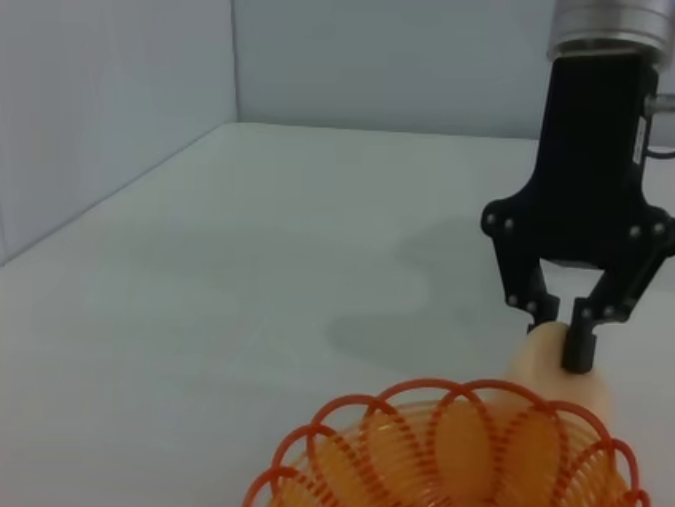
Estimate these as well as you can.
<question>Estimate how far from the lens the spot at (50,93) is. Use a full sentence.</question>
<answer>Along the camera's viewing axis, the spot at (50,93) is 66.1 centimetres out.</answer>
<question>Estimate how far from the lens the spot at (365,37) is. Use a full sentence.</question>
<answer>Along the camera's viewing axis, the spot at (365,37) is 90.3 centimetres out.</answer>
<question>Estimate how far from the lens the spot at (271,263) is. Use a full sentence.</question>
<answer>Along the camera's viewing axis, the spot at (271,263) is 64.2 centimetres out.</answer>
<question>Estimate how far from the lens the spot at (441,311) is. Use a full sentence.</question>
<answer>Along the camera's viewing axis, the spot at (441,311) is 57.9 centimetres out.</answer>
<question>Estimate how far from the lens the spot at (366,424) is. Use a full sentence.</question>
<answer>Along the camera's viewing axis, the spot at (366,424) is 41.2 centimetres out.</answer>
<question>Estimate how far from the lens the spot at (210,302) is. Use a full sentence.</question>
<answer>Along the camera's viewing axis, the spot at (210,302) is 58.8 centimetres out.</answer>
